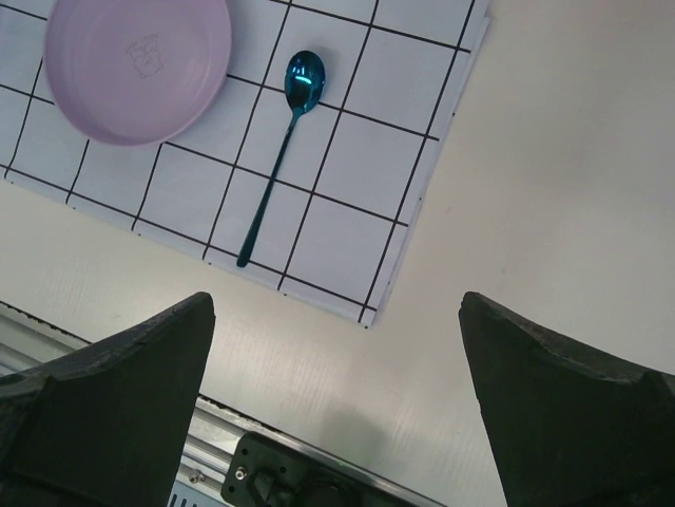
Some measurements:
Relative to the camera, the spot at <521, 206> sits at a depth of 14.2 inches.
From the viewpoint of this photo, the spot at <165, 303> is 16.3 inches away.
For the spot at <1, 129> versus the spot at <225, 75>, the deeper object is the spot at <1, 129>.
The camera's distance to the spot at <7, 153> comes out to 17.5 inches.
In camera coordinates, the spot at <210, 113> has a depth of 16.0 inches.
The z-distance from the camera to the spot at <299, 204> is 15.5 inches.
